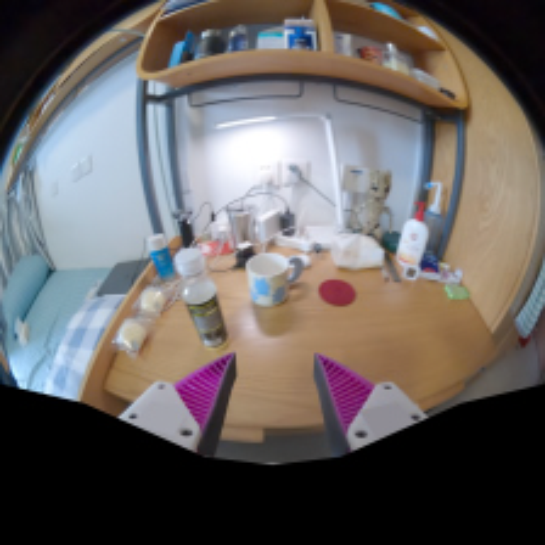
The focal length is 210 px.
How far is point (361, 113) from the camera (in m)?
0.49
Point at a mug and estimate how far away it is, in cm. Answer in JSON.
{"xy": [271, 281], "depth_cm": 40.1}
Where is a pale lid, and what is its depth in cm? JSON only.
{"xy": [190, 261], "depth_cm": 24.5}
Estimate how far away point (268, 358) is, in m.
0.34
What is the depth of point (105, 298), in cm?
51.2
